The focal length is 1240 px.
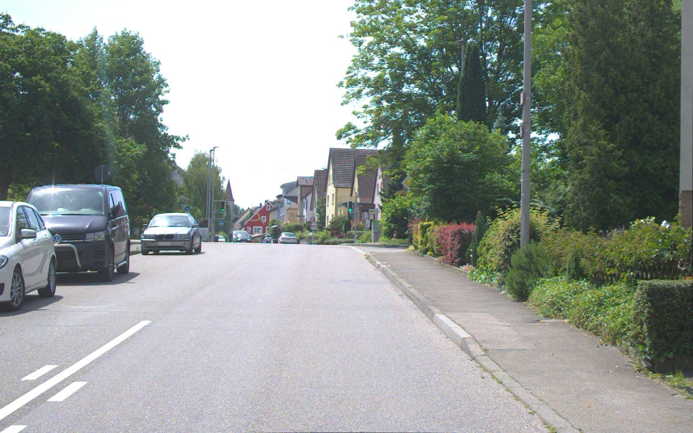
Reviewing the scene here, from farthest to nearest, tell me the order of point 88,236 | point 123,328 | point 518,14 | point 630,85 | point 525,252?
1. point 518,14
2. point 630,85
3. point 88,236
4. point 525,252
5. point 123,328

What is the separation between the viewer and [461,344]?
538 inches

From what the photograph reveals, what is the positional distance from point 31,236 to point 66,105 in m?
35.9

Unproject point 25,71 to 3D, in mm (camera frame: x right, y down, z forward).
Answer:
(-13543, -5930, 52511)

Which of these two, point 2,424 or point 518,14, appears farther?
point 518,14

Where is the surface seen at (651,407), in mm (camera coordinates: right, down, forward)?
(2265, 1432, 9111)

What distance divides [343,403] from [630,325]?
4177 millimetres

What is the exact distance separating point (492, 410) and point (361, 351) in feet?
12.5

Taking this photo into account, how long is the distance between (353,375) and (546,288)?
7.13 metres

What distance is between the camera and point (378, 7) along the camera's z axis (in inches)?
2505

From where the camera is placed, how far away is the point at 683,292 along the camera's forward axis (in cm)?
1144

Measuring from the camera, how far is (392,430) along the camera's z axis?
819cm

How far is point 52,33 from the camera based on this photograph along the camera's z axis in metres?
55.4

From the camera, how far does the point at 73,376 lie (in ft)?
34.8

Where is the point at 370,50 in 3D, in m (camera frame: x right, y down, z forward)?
(1.40, -8.66, 66.82)

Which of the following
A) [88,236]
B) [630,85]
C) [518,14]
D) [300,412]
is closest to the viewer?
[300,412]

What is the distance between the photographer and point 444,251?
31.6m

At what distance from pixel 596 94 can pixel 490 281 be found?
2440 cm

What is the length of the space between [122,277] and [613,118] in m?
24.0

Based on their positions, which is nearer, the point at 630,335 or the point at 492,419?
the point at 492,419

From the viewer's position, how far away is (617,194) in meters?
42.3

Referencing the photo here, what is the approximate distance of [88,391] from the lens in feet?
32.1

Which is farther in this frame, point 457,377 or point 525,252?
point 525,252
